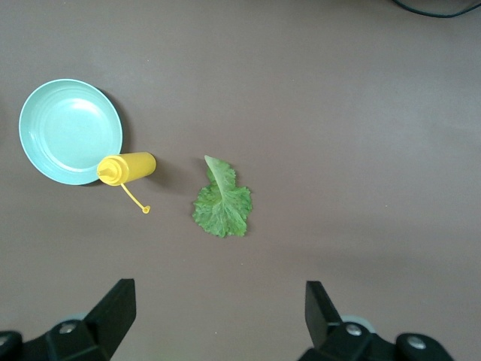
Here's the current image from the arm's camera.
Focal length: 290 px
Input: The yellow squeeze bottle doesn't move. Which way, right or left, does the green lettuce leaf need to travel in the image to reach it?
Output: Left
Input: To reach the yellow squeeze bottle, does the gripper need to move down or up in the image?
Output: Up
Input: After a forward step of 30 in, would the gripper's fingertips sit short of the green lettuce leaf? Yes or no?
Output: No
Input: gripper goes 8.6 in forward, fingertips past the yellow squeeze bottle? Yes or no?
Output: No
